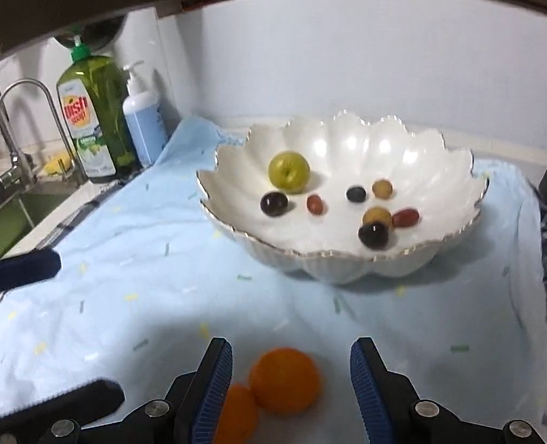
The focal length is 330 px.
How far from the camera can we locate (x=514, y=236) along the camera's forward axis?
0.909 feet

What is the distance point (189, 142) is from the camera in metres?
0.520

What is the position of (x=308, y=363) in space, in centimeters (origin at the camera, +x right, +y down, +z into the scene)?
(2.1, 8.6, 18.7)

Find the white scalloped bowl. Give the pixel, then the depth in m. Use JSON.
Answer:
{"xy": [442, 162], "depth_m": 0.332}

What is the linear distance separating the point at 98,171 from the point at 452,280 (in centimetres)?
54.9

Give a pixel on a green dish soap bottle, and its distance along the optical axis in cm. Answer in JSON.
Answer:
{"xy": [100, 121], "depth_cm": 46.3}

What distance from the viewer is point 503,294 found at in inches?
9.04

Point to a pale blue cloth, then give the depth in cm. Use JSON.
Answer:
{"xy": [158, 274], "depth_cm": 31.2}

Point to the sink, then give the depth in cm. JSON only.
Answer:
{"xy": [13, 215], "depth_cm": 68.8}

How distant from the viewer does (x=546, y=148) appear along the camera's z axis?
1.099 ft

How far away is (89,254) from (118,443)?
1.157ft

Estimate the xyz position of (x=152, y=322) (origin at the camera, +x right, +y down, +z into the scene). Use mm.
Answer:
(-106, 84, 263)

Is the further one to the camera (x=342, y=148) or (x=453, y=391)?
(x=342, y=148)

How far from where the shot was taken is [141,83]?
471 millimetres

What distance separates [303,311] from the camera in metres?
0.252

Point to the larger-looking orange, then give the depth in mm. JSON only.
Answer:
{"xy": [285, 381], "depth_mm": 176}

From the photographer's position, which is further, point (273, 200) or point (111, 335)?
point (273, 200)

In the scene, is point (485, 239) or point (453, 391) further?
point (485, 239)

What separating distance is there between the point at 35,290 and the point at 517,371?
1.577 ft

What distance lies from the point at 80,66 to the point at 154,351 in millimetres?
455

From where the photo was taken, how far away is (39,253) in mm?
145

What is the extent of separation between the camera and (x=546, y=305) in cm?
21.4

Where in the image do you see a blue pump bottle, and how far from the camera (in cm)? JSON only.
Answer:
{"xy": [143, 119], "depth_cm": 47.9}
